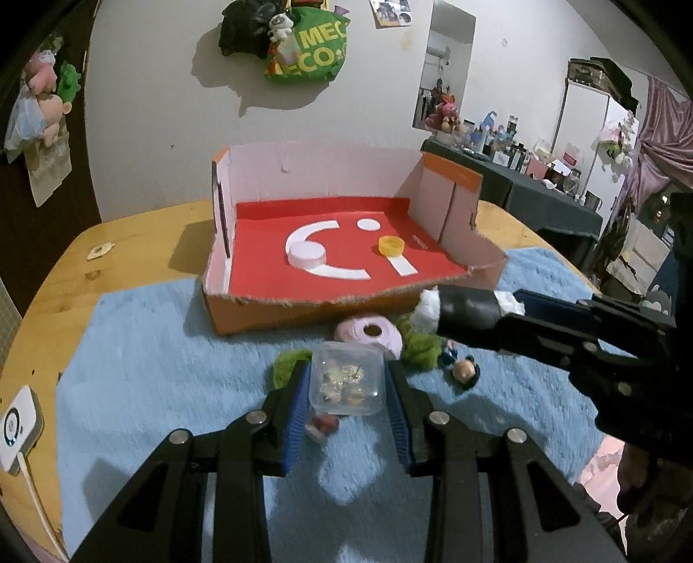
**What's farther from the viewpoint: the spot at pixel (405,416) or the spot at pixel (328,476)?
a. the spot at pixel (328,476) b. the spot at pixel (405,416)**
a

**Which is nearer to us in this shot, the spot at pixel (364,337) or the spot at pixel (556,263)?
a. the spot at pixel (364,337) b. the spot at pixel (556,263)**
a

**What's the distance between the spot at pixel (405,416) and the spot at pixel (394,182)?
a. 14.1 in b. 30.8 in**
a

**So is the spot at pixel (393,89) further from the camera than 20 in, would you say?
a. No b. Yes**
b

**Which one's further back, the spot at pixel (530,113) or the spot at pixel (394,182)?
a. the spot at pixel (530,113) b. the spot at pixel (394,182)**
a

